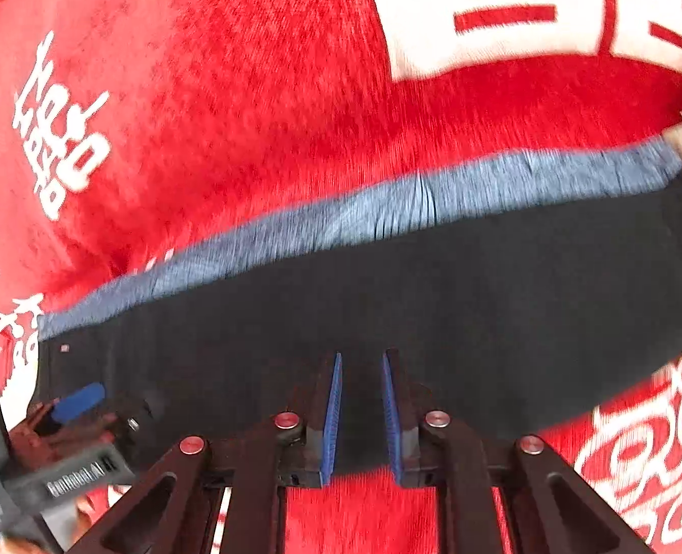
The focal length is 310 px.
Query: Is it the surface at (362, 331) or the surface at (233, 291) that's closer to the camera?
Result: The surface at (362, 331).
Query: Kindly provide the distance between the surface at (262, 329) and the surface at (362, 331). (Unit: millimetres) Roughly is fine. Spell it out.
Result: Sixty-two millimetres.
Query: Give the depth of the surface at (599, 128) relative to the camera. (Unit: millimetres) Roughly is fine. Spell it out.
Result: One hundred sixty-two millimetres.
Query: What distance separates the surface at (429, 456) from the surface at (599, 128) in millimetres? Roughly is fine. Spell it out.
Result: Two hundred sixty-three millimetres.
